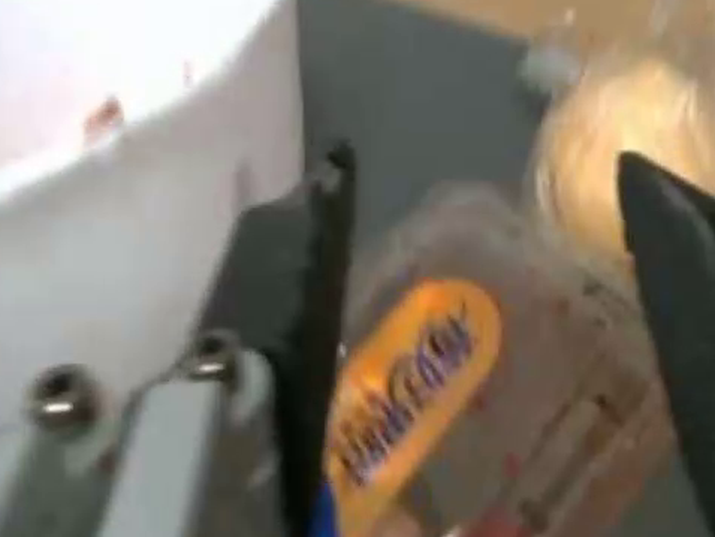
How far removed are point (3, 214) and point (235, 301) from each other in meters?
0.154

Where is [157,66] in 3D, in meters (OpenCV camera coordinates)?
(-0.104, -0.081, 0.393)

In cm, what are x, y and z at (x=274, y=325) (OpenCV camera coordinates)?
(-0.9, 0.5, 8.7)

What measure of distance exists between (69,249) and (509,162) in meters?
0.174

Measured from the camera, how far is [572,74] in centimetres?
33.0

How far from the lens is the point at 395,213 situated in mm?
305

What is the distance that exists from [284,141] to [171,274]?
0.062 metres

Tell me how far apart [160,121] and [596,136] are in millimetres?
147

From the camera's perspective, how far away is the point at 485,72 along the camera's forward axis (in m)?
0.359

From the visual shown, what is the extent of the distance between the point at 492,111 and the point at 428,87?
0.129 ft

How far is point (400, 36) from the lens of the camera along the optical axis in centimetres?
40.0

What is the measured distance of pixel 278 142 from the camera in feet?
0.951

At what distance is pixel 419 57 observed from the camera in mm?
381

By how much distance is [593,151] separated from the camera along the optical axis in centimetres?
24.8

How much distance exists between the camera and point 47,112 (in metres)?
0.388

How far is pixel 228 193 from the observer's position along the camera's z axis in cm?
27.1

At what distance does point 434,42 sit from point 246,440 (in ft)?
1.081

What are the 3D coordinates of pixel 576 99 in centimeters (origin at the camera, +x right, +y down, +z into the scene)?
(8.1, -4.7, 25.6)
